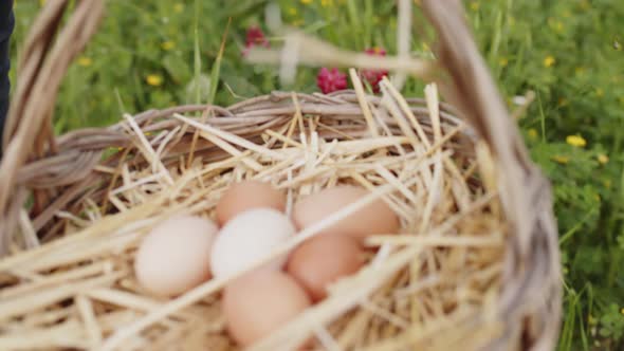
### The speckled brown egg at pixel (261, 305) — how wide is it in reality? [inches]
1.6

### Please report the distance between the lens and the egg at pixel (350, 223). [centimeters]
54.7

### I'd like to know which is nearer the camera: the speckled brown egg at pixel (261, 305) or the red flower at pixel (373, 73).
speckled brown egg

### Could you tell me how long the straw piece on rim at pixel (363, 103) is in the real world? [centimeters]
4.4

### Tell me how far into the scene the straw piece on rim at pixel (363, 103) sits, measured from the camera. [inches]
24.9

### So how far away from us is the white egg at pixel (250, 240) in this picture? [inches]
21.0

